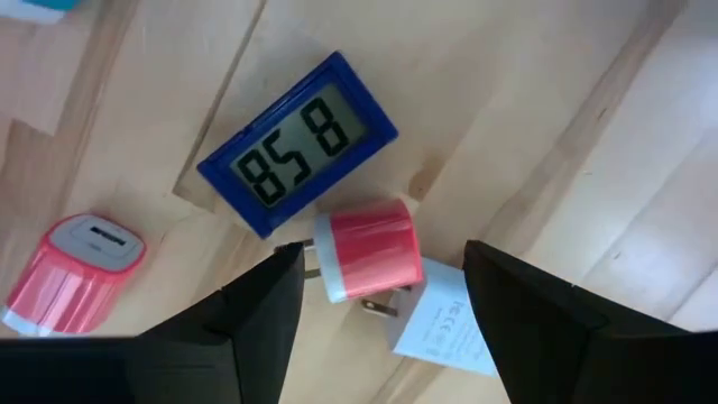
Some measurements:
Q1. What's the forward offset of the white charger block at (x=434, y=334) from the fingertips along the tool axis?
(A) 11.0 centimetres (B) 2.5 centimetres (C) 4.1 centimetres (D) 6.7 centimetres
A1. (B)

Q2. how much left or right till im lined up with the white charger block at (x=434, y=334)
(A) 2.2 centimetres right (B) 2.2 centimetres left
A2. (A)

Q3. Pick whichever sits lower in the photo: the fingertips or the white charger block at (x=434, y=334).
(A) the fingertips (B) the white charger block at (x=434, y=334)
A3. (B)

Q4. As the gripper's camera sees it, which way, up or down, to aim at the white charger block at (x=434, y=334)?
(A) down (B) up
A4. (A)

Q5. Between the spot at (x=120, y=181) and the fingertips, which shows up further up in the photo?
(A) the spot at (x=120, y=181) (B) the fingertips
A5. (A)

